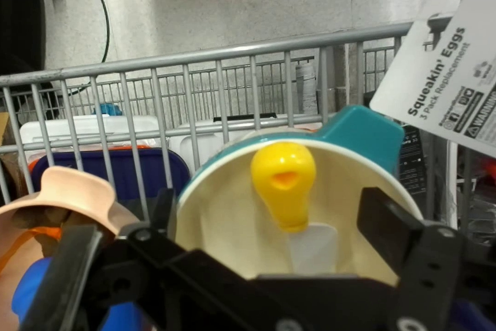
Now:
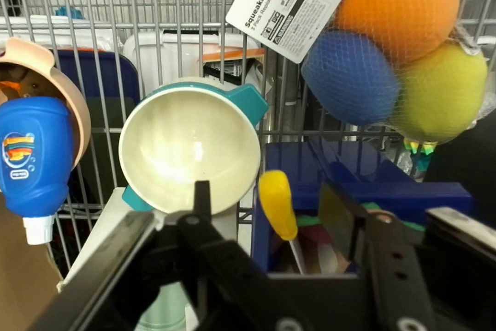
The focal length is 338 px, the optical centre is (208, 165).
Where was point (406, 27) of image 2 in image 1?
out of view
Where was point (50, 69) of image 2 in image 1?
[108, 209]
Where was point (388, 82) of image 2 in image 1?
out of view
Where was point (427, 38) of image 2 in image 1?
out of view
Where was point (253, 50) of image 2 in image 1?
hidden
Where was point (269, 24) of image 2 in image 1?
[454, 108]
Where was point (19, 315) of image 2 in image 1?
out of view
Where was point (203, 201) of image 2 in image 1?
on the gripper
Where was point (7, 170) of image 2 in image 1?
out of view
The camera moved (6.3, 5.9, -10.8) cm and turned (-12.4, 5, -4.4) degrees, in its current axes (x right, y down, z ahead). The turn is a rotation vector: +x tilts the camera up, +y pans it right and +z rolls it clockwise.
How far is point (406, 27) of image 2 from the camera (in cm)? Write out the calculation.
Same point in image 1: out of view, so can't triangulate
Depth by eye ≈ 24.6 cm
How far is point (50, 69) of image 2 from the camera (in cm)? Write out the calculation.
Same point in image 1: (108, 209)
Lens distortion: small
Corrected for the turn = (108, 209) rotated by (12.4, -5, 4.4) degrees = (75, 127)
Shift in y = 127 - 69 = 58 px
Pixels from centre = 127 - 165 = -38 px
Depth = (focal length · move down - pixels from centre · move ahead) / shift = (338 · 5.9 - (-38) · (-10.8)) / 58 = (1994.2 - 410.4) / 58 = 1583.8 / 58 = 27.3 cm
